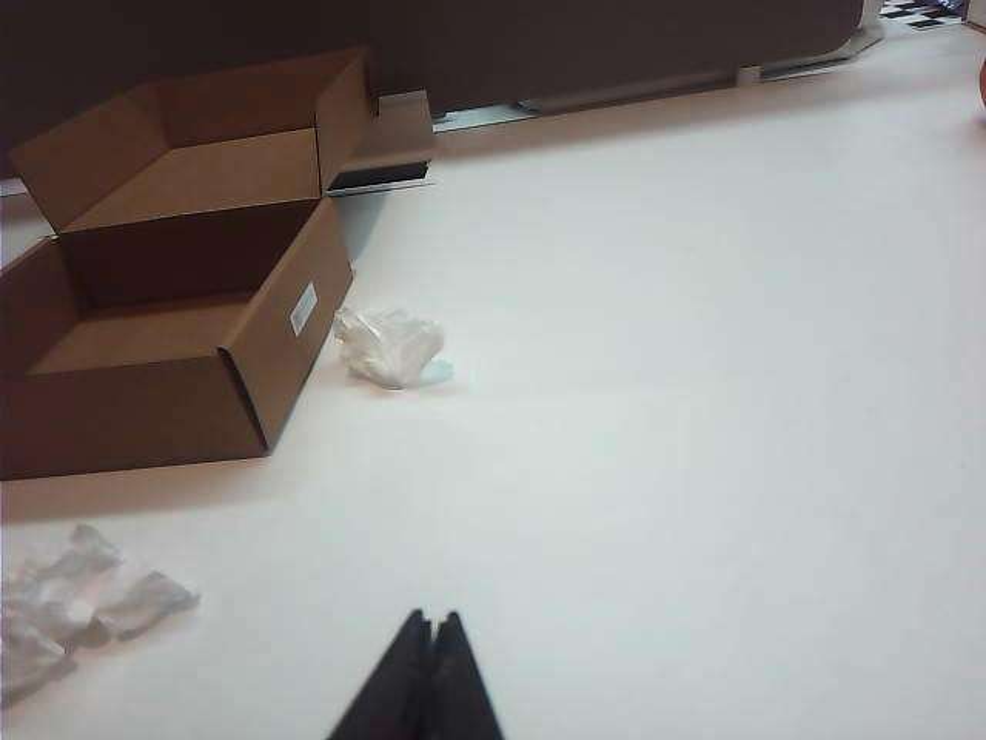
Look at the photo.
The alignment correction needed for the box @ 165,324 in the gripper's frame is 8.9 in to the left and 5.6 in down.
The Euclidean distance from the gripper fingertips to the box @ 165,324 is 17.4 in.
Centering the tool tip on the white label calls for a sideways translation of 4.3 in to the left.
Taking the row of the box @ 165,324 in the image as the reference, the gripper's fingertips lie below it.
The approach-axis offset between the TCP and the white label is 11.7 in.
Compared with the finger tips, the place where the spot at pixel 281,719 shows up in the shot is lower.
